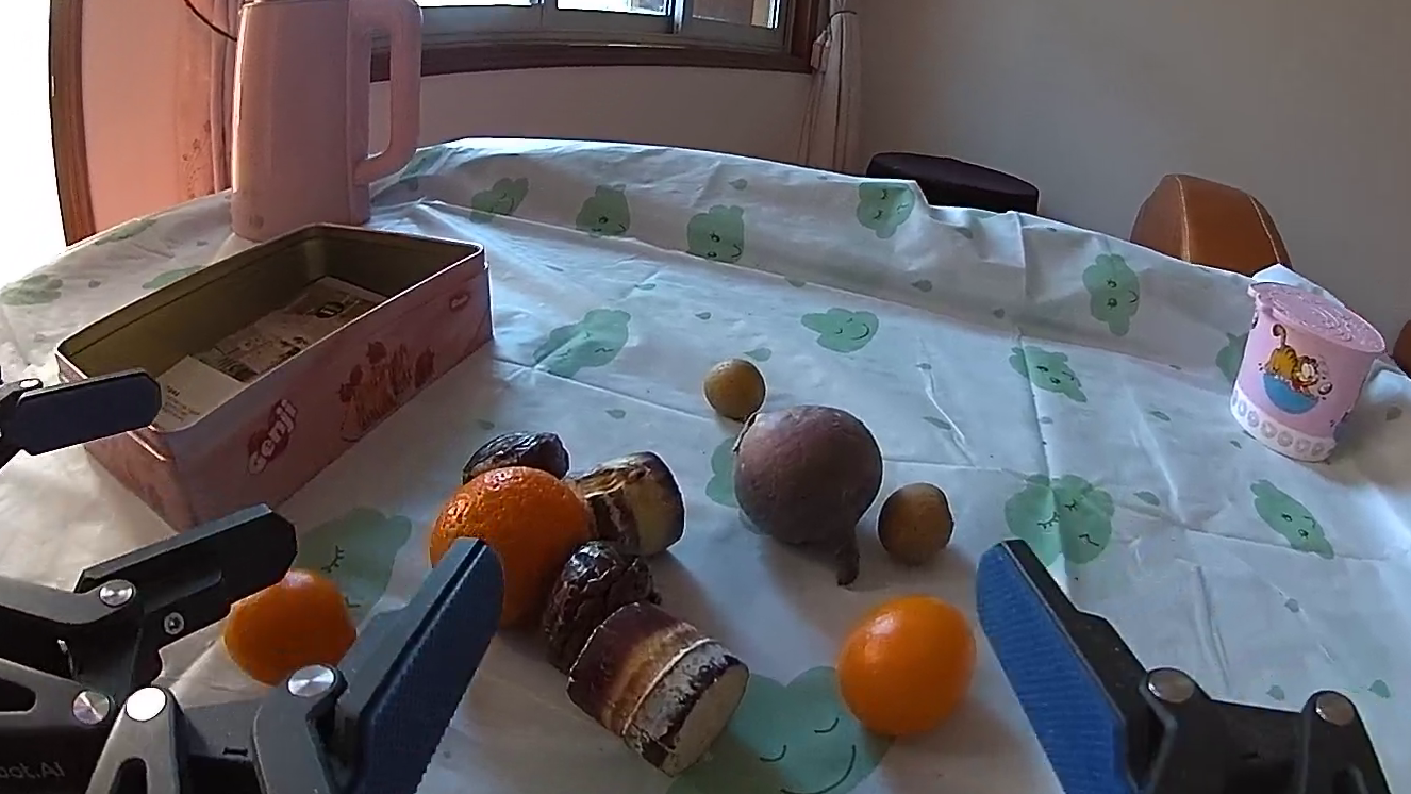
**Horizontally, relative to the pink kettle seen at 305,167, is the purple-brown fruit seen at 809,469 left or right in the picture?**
right

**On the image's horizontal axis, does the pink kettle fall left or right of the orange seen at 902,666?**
left

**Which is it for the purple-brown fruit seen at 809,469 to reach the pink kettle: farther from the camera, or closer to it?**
farther

